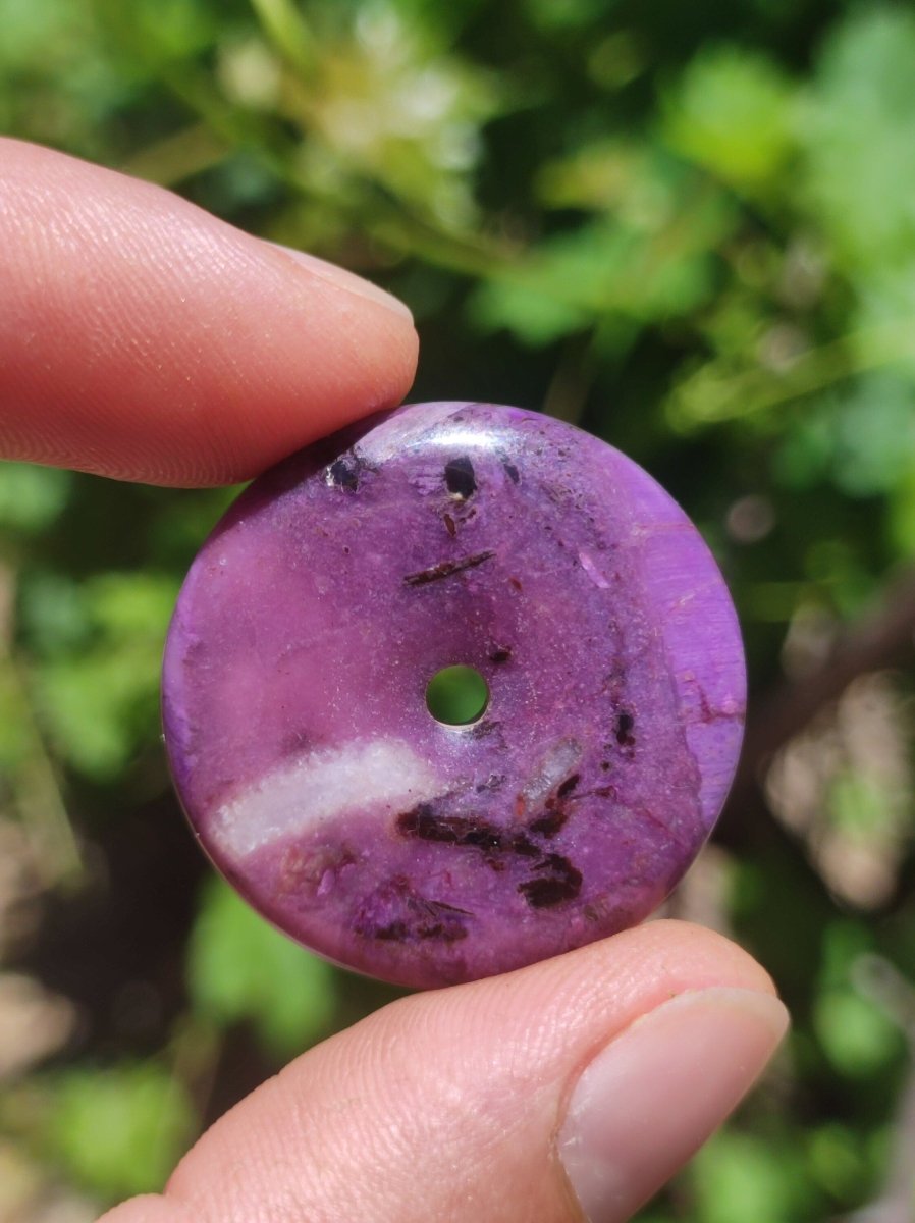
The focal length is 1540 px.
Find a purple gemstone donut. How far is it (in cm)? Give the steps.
Location: (368, 658)
Endpoints: (202, 844), (701, 545)
Size in pixels = √((701 - 202)² + (844 - 545)²) = 582 px
Actual size ≈ 3.2 cm
Depth = focal length · actual size / size in pixels = 1540 · 3.2 / 582 = 8.5 cm
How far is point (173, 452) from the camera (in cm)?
10.0
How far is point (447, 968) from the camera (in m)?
0.084
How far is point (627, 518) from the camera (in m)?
0.085
